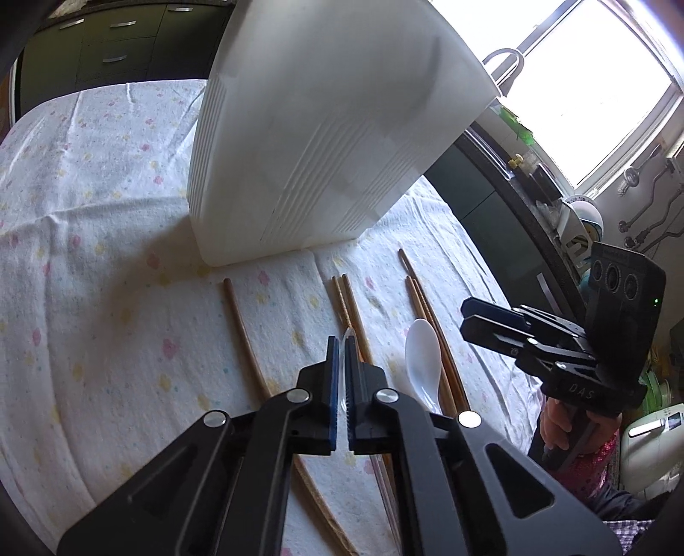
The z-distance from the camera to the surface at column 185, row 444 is 52 mm.
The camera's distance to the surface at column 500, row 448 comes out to 50 mm.
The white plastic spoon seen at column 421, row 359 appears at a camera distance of 175 mm.
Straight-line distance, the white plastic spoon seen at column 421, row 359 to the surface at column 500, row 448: 126 mm.
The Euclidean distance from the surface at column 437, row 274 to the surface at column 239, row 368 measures 210 mm.
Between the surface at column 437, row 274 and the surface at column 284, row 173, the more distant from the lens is the surface at column 437, row 274.
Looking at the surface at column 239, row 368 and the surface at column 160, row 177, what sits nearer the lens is the surface at column 239, row 368.
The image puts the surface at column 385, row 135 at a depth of 106 mm.
